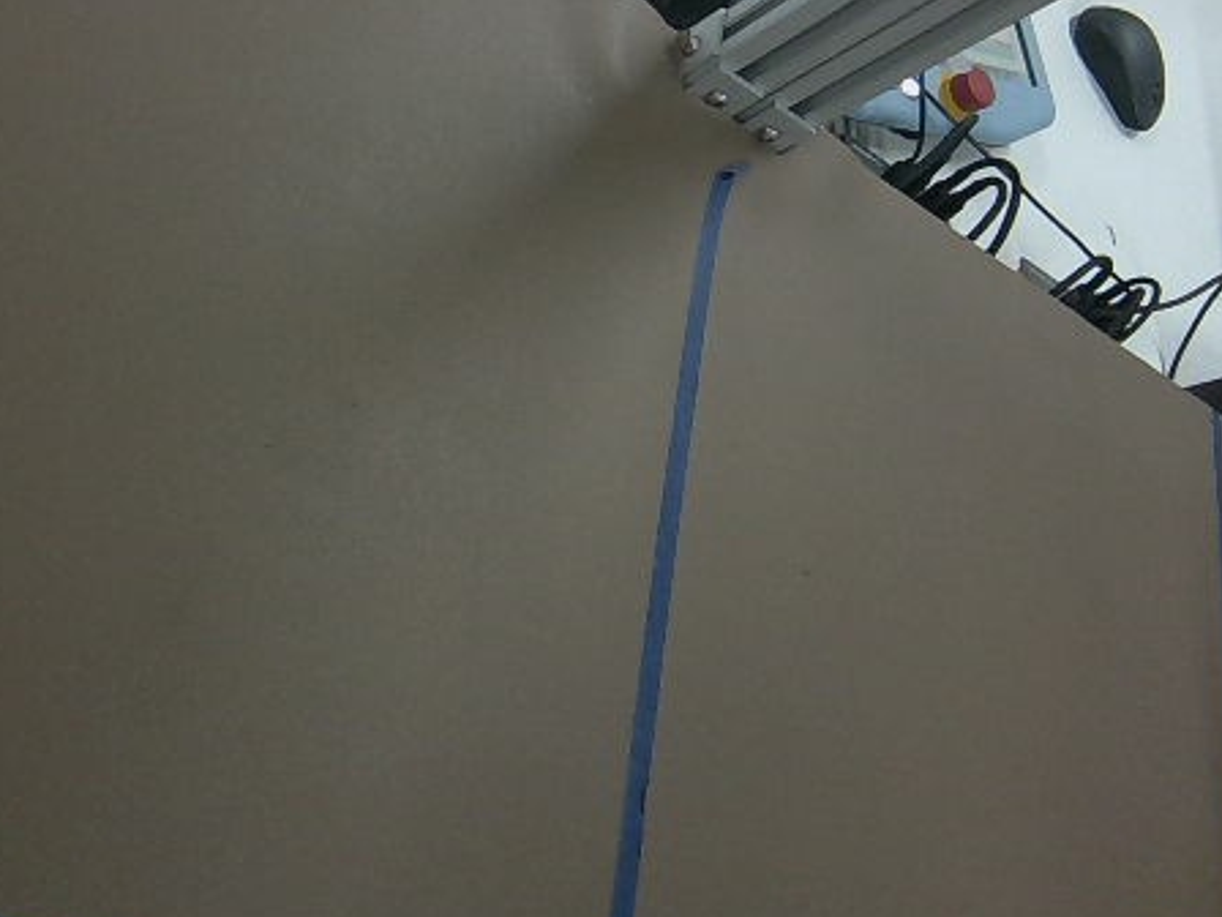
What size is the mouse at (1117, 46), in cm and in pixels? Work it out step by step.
Physical span ~ 10.0 cm
Opposite edges: (1094, 8), (1158, 112)
Apparent span = sqrt((1158 - 1094)**2 + (112 - 8)**2) = 122 px
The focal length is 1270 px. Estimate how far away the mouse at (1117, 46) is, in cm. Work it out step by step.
Depth = focal length * physical span / apparent span = 1270 * 10.0 / 122 = 104.1 cm
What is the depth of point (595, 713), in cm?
43.2
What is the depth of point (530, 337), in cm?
46.6
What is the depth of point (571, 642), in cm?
43.5
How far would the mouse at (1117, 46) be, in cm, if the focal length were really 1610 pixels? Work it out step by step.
Depth = focal length * physical span / apparent span = 1610 * 10.0 / 122 = 132.0 cm
